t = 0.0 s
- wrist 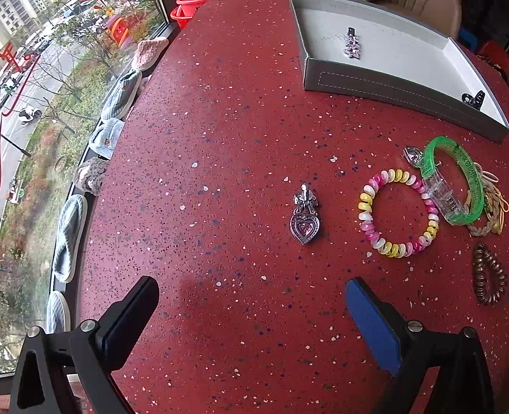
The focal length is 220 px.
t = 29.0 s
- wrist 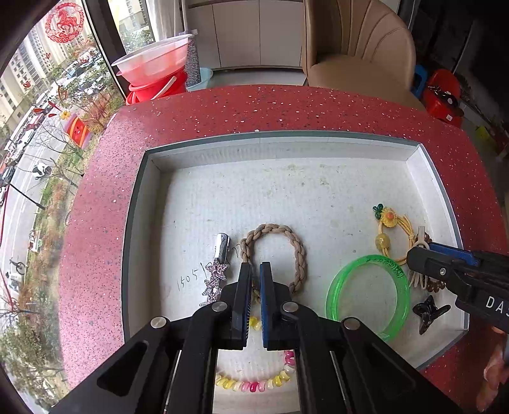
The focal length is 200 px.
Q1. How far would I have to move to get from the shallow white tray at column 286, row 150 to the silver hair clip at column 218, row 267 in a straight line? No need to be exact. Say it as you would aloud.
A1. one hundred eighteen millimetres

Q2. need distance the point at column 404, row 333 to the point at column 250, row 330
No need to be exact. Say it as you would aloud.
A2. one hundred thirty-nine millimetres

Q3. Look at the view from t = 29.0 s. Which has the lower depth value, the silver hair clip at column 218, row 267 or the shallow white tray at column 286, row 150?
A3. the silver hair clip

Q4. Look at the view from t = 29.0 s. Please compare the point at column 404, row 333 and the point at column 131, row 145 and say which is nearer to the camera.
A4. the point at column 404, row 333

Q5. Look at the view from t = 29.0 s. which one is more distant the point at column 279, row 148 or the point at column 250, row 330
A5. the point at column 279, row 148

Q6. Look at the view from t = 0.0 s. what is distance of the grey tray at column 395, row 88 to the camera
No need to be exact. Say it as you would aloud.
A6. one hundred forty-seven millimetres

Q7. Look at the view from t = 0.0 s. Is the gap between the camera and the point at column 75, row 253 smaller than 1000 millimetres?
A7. yes

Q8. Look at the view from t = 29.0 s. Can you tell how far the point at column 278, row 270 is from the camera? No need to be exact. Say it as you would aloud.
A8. one hundred forty-three millimetres

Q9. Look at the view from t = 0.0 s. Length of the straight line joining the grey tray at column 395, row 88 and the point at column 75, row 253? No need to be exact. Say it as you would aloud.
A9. seven hundred seventy-eight millimetres

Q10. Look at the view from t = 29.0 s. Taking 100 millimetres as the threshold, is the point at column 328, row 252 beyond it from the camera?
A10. yes

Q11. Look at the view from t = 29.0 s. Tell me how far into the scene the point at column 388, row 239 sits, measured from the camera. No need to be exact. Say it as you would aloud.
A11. one hundred thirty-nine millimetres

